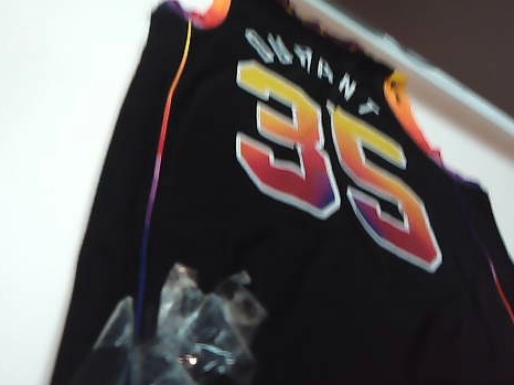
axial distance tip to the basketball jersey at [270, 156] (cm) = 28
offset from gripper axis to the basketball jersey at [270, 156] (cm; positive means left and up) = (-7, -14)
